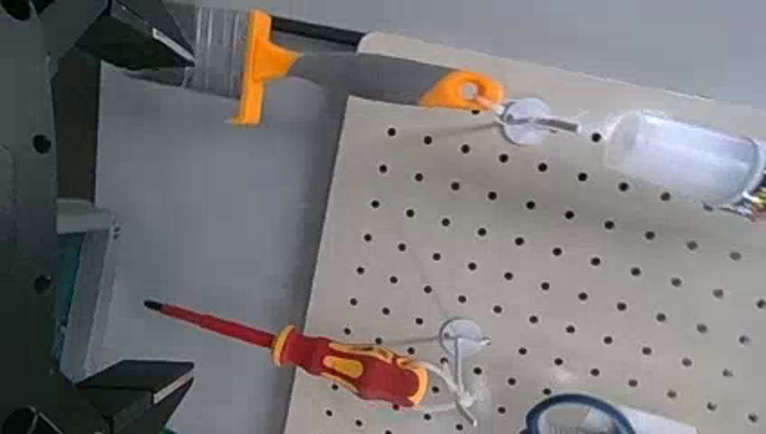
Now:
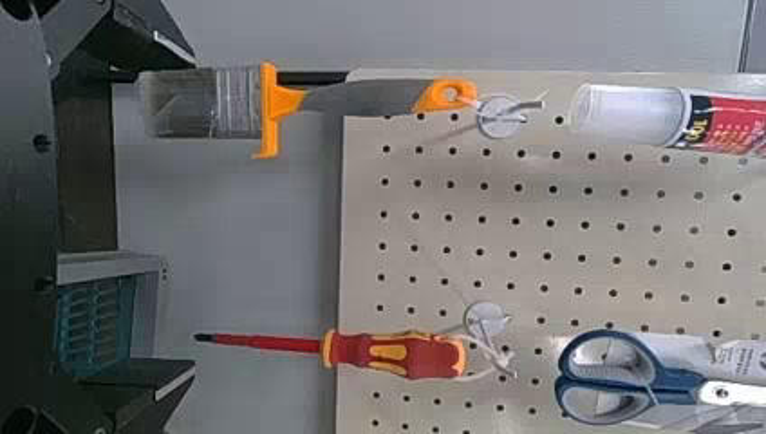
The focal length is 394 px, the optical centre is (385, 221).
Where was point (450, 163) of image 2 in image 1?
[460, 162]
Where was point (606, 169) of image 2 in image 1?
[636, 204]
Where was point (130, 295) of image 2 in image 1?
[76, 253]
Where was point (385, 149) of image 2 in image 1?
[390, 132]
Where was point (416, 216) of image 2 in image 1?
[411, 213]
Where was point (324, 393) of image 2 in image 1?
[284, 370]
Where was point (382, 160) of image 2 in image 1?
[384, 143]
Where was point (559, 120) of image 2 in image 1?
[595, 137]
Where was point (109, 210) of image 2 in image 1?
[87, 138]
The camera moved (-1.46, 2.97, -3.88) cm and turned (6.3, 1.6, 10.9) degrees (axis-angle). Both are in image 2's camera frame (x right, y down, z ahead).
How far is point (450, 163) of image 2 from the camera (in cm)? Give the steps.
Match in image 1: (460, 162)
Lens distortion: small
With the camera's turn undone = (460, 162) rotated by (-6.3, -1.6, -10.9) degrees = (440, 194)
Parallax in y = 194 − 163 = 31 px
Pixels from centre = 194 − 221 = -27 px
Depth = (focal length × move down − pixels from centre × move ahead) ÷ parallax = (394 × 2.97 − (-27) × (-3.88)) ÷ 31 = (1170.18 − 104.76) ÷ 31 = 1065.42 ÷ 31 = 34.4 cm
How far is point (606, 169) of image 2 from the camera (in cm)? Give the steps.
Match in image 1: (636, 204)
Lens distortion: small
With the camera's turn undone = (636, 204) rotated by (-6.3, -1.6, -10.9) degrees = (616, 202)
Parallax in y = 202 − 169 = 33 px
Pixels from centre = 202 − 221 = -19 px
Depth = (focal length × move down − pixels from centre × move ahead) ÷ parallax = (394 × 2.97 − (-19) × (-3.88)) ÷ 33 = (1170.18 − 73.72) ÷ 33 = 1096.46 ÷ 33 = 33.2 cm
